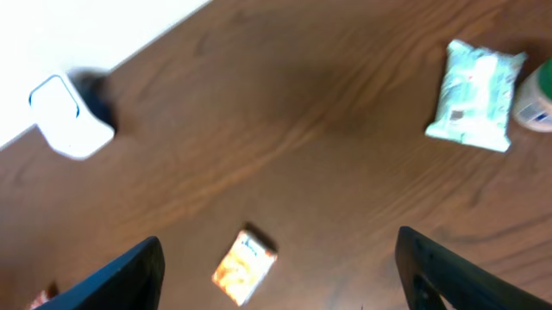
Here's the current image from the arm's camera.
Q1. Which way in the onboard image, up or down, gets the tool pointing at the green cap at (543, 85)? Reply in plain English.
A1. As shown by the wrist cam, the gripper reaches the green cap at (543, 85) in aim by moving up.

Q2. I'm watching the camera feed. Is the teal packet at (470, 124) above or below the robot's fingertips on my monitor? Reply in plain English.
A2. In the frame, the teal packet at (470, 124) is above the robot's fingertips.

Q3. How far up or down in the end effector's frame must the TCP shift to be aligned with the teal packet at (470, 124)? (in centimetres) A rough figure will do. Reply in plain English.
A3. In the tool frame, the vertical correction needed to align with the teal packet at (470, 124) is 3 cm down.

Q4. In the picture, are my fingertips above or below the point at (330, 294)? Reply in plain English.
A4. In the picture, the fingertips are above the point at (330, 294).

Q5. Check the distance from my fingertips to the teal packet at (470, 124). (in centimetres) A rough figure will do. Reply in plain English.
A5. The gap between the jaw tips and the teal packet at (470, 124) is about 34 cm.

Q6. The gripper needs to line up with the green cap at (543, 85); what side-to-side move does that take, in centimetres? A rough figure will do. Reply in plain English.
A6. The horizontal offset in the image from the tool tip to the green cap at (543, 85) is 27 cm to the right.

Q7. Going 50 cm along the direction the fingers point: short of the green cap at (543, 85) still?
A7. no

